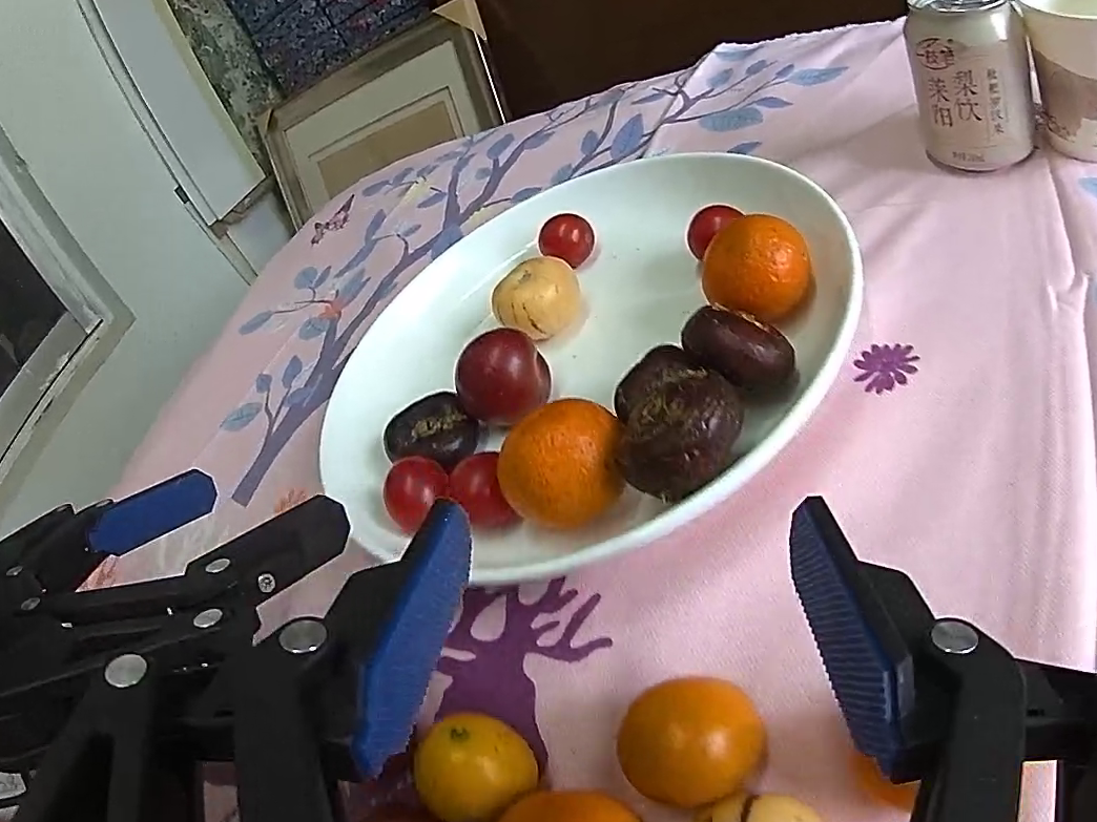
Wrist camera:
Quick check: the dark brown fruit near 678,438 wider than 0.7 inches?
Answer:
yes
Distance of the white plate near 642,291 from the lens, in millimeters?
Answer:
approx. 318 millimeters
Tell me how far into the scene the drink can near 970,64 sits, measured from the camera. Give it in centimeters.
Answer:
approx. 25.3 centimeters
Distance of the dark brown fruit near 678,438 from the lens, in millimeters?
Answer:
approx. 182 millimeters
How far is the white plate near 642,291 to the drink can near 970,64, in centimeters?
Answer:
approx. 19.7 centimeters
